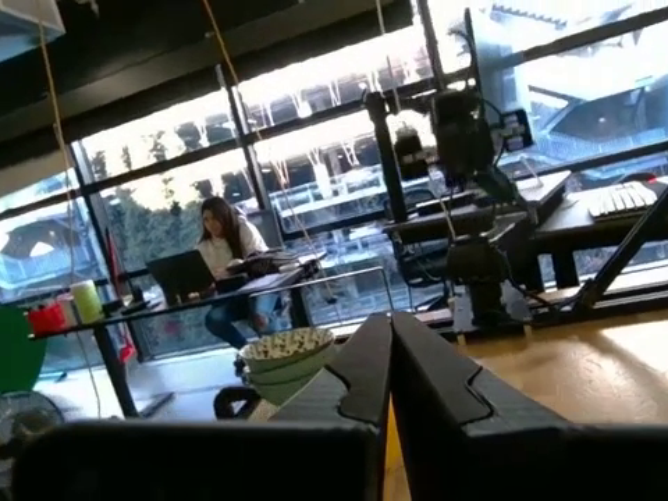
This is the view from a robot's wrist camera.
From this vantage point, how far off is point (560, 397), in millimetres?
Roughly 530 millimetres from the viewpoint.

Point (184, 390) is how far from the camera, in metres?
Maybe 3.179 metres.

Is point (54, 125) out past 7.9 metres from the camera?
no

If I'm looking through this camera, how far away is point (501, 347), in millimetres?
Looks like 705 millimetres.

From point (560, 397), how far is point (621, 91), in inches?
119.2 inches

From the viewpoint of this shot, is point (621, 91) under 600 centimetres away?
yes

